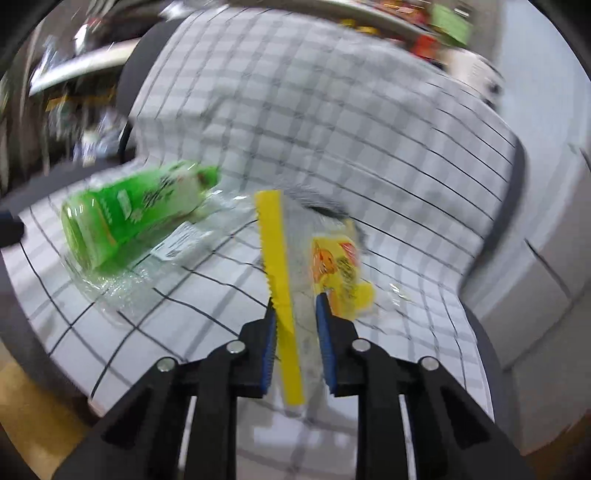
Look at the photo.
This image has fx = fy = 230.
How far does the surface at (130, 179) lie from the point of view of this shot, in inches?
6.6
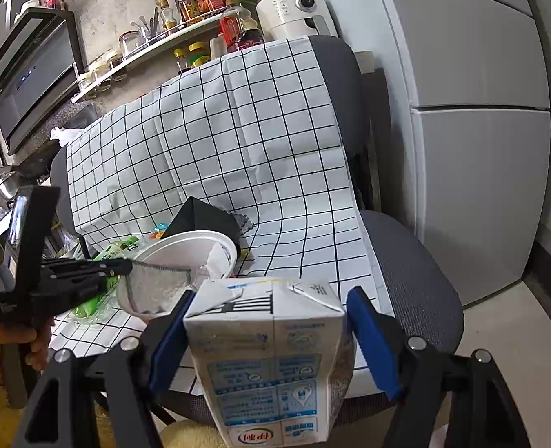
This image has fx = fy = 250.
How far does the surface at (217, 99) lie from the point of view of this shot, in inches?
17.0
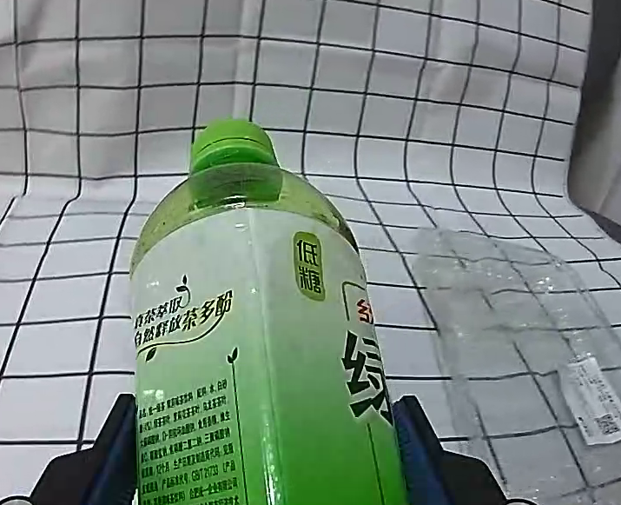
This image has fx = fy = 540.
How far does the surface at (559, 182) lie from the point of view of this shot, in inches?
20.3
